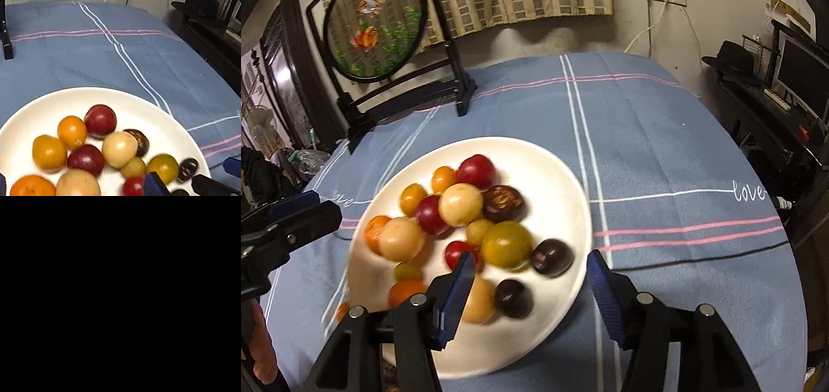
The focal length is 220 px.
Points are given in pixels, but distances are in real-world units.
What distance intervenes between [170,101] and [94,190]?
0.740 ft

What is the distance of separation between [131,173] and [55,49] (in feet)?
0.941

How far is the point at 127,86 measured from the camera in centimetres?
36.9

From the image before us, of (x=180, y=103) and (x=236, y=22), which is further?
(x=236, y=22)

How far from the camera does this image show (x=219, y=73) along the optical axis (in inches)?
40.81

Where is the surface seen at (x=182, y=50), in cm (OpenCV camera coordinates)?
(16.1, -12.0, 53.2)

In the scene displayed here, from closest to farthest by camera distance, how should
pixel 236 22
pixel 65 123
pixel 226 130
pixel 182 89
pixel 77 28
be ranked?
pixel 65 123
pixel 226 130
pixel 182 89
pixel 77 28
pixel 236 22

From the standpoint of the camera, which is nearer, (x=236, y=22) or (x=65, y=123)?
(x=65, y=123)

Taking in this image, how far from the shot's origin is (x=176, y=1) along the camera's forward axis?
1.314m

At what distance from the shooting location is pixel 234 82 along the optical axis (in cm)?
96.6

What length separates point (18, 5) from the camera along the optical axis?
53.8 centimetres

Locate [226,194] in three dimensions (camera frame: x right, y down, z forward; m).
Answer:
(0.089, 0.073, 0.150)

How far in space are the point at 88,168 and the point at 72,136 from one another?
44 millimetres

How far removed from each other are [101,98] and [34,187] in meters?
0.163

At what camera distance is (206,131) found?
13.25 inches

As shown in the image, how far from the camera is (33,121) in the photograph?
0.817 feet

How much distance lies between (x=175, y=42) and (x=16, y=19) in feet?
1.326

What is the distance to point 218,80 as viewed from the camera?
0.479 m

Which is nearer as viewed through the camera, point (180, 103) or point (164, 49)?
point (180, 103)

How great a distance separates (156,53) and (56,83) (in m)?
0.236

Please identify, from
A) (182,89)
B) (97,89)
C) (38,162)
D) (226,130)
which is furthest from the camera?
(182,89)

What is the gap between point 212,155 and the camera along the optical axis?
0.304m

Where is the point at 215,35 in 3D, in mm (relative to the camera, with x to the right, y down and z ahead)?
(500, -321, 1032)
